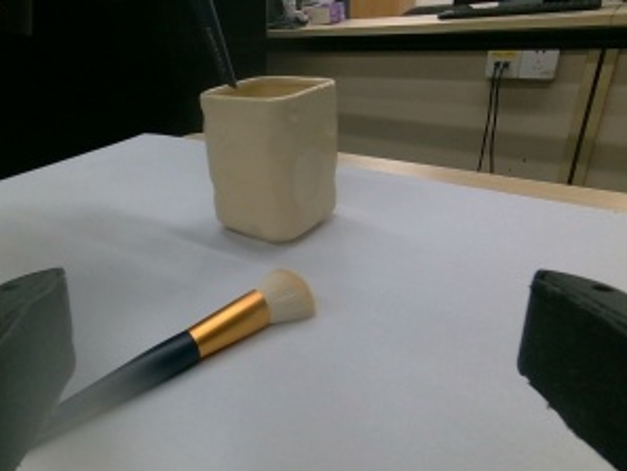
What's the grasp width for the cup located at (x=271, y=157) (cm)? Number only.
9.8

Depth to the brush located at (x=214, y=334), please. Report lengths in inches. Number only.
9.6

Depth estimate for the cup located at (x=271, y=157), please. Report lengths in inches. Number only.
12.2

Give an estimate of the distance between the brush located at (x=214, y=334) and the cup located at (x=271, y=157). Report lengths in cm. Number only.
13.2

